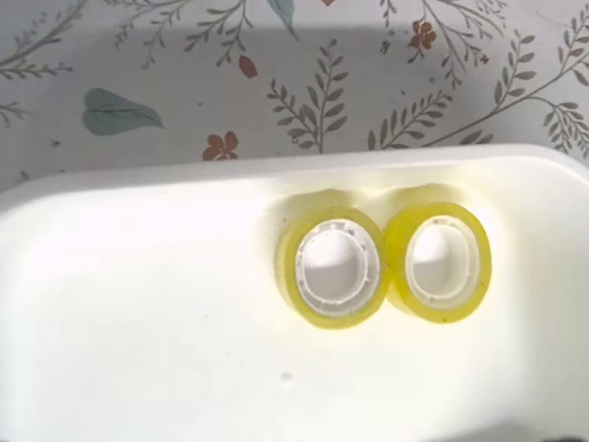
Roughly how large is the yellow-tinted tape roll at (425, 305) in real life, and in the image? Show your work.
Real span ≈ 4.6 cm
Opposite edges: (387, 267), (491, 258)
Span in the image = √((491 − 387)² + (267 − 258)²) = 104 px
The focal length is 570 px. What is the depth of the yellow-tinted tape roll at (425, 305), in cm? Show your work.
Depth = focal length × real span / span in the image = 570 × 4.6 / 104 = 25.2 cm
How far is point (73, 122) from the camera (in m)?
0.233
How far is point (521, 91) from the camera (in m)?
0.277
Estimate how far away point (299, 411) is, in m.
0.237
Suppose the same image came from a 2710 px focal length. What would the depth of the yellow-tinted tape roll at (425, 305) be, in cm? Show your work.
Depth = focal length × real span / span in the image = 2710 × 4.6 / 104 = 119.9 cm
